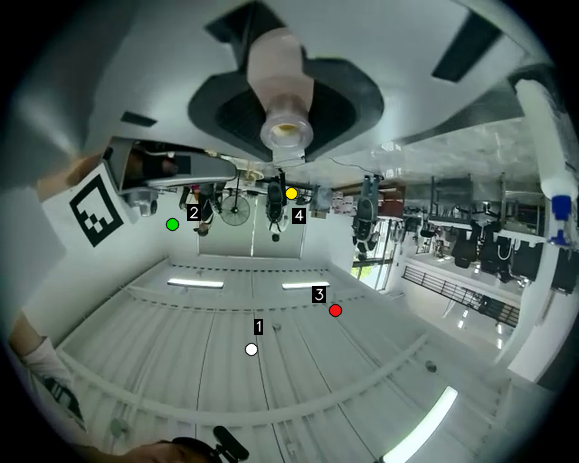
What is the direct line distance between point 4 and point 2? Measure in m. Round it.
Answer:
It comes to 4.2 m.
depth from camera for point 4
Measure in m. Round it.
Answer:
Close to 4.7 m.
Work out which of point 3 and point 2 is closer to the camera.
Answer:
Closer: point 3
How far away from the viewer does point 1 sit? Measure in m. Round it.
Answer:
The camera is 1.6 m from point 1.
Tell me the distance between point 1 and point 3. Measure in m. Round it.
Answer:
Just about 2.0 m.
